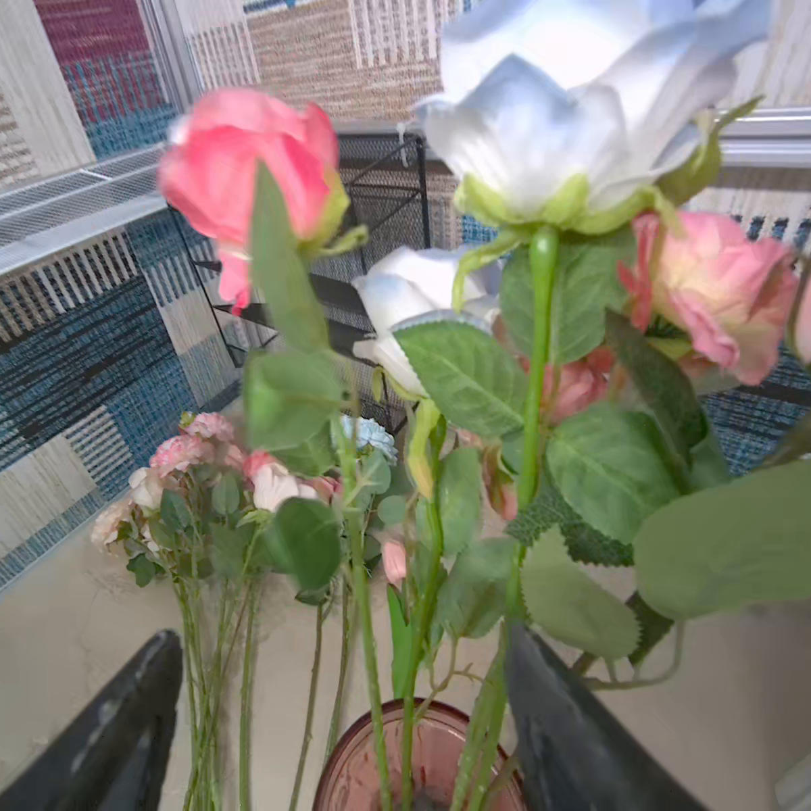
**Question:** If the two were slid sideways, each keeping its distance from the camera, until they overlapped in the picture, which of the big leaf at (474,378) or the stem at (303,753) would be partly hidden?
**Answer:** the stem

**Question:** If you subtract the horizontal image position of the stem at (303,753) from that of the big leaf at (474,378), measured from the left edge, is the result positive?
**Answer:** yes

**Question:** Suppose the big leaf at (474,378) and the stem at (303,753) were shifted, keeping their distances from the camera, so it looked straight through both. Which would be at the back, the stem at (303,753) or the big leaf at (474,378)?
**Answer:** the stem

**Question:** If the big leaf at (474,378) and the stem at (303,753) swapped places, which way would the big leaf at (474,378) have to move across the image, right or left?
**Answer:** left

